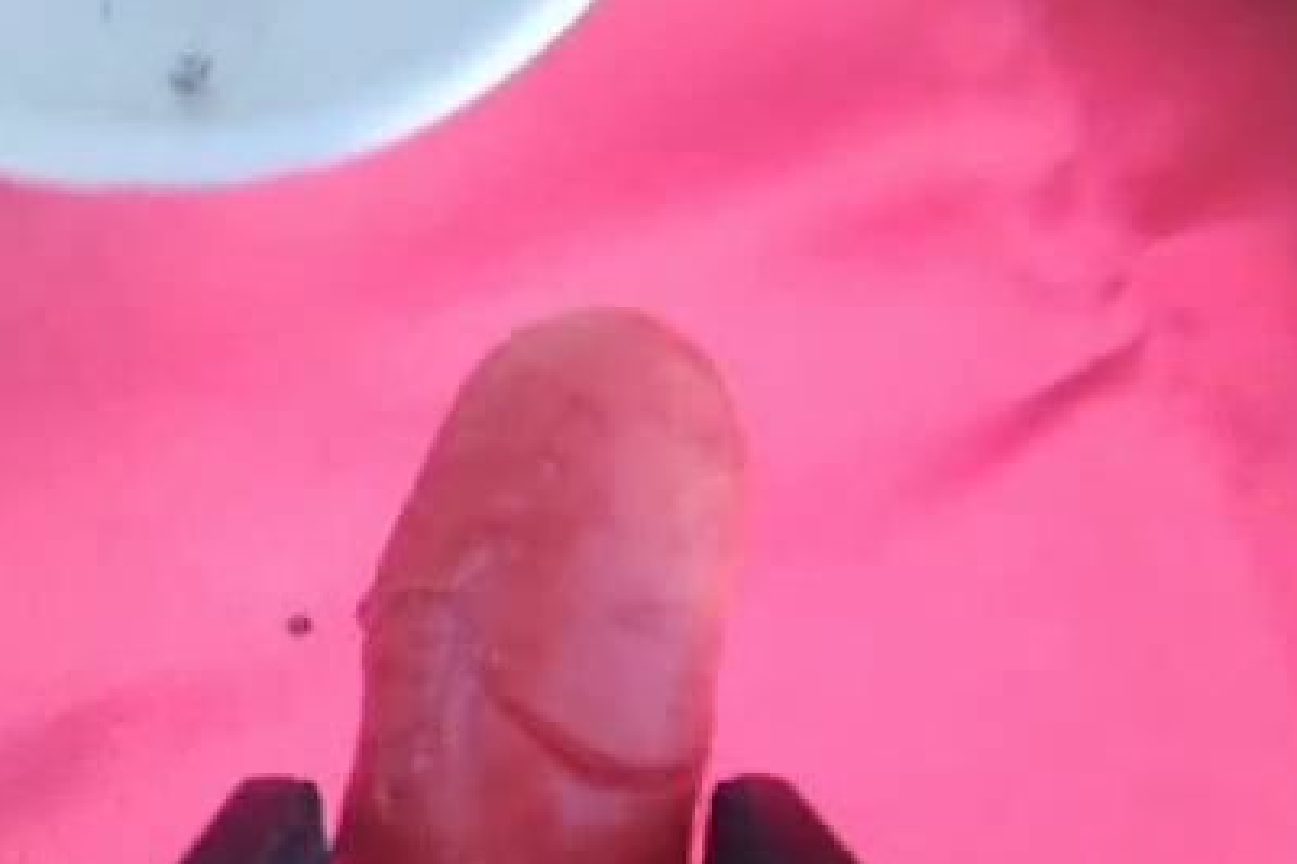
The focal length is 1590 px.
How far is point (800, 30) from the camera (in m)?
0.218
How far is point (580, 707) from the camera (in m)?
0.103
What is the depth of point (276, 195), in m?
0.212
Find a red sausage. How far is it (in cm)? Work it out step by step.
Pixel: (544, 609)
Endpoints: (349, 795), (695, 808)
Size in the image = √((695 − 349)² + (808 − 795)²) = 346 px
Actual size ≈ 2.3 cm
Distance from the camera = focal length × actual size / size in the image = 1590 × 2.3 / 346 = 10.6 cm
